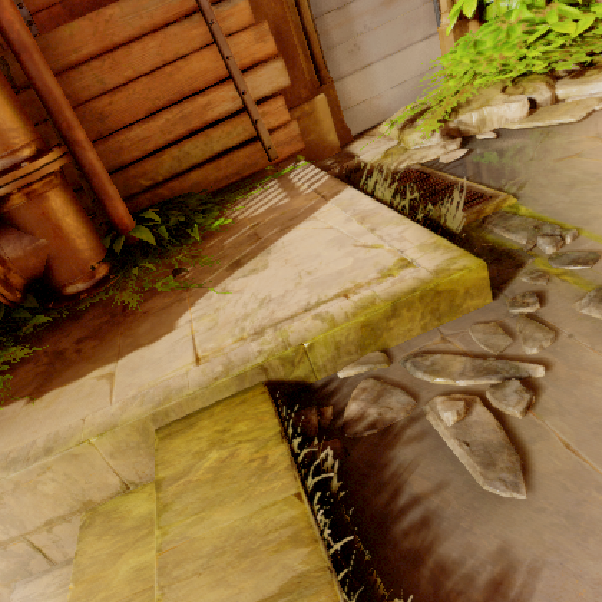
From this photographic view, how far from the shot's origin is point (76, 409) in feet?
6.41

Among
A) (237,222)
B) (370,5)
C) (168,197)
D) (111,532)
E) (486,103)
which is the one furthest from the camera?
(370,5)

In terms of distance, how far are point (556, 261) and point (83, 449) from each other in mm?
2097

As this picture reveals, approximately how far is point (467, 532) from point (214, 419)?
3.00 feet

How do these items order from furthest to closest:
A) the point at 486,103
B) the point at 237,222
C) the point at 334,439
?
the point at 486,103, the point at 237,222, the point at 334,439

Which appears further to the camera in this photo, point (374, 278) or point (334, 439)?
point (374, 278)

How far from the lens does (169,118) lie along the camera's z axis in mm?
3646

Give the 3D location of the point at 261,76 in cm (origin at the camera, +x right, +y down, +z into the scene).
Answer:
(-35, -187, 379)

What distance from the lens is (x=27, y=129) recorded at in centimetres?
271

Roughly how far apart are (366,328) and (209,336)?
2.36 ft

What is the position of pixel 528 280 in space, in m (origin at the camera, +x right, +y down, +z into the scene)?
(0.92, -0.09, 2.03)

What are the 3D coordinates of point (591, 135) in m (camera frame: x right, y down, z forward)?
(1.72, -1.00, 2.99)

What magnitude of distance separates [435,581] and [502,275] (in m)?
1.34

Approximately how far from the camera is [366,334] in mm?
1894

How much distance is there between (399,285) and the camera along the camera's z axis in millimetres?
1948

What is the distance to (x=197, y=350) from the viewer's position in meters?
2.04

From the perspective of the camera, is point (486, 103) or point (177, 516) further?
point (486, 103)

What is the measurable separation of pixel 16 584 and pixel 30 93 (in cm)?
320

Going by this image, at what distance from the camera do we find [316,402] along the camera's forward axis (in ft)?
6.00

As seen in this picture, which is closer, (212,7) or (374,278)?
(374,278)

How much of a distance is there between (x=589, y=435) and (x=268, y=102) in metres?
3.42

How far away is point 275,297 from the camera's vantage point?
2.21 m

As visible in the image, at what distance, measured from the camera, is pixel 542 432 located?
1454 millimetres
